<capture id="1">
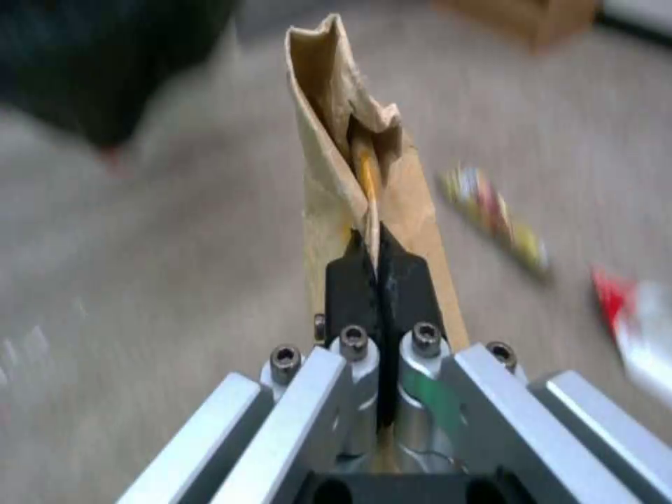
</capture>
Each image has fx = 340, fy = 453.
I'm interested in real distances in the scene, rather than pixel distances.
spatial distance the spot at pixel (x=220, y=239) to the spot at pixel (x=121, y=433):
8.5 inches
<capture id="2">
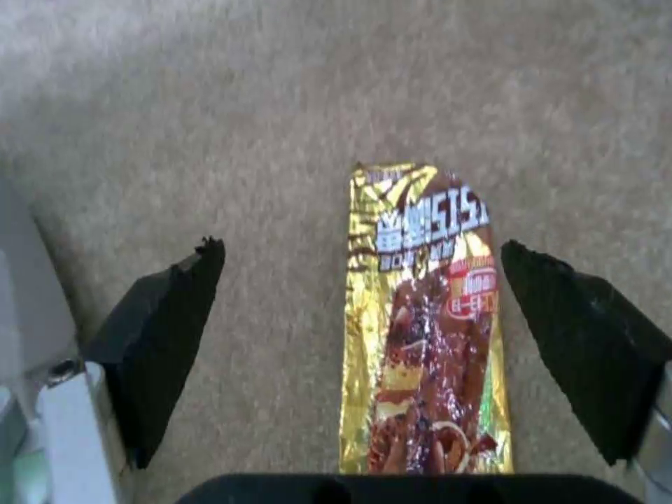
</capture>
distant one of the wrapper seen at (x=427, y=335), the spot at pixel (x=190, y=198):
the spot at pixel (x=190, y=198)
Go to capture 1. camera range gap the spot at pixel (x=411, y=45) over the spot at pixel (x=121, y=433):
23.1 inches
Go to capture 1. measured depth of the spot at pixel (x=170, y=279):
17.2 inches
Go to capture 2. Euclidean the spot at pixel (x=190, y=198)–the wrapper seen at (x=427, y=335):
6.5 inches
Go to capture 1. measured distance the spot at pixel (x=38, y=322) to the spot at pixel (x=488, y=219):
23.4 inches
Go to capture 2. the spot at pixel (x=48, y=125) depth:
11.1 inches
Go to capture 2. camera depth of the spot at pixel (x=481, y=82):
8.1 inches
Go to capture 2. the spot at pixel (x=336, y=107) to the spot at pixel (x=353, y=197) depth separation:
1.5 inches
